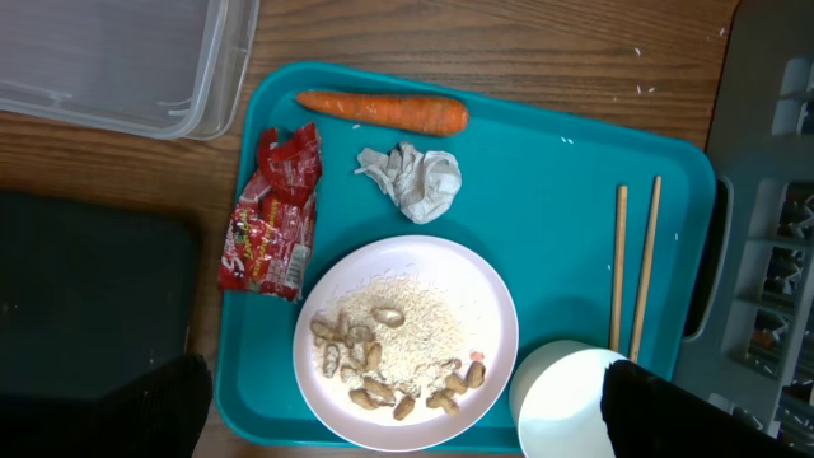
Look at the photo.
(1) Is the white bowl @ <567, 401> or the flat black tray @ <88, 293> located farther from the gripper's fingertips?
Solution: white bowl
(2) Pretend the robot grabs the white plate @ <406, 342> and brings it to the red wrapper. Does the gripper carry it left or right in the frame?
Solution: left
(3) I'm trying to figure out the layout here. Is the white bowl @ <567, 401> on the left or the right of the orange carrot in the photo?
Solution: right
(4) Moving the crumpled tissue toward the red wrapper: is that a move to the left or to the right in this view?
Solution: left
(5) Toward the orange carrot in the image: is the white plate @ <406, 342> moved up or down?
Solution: up
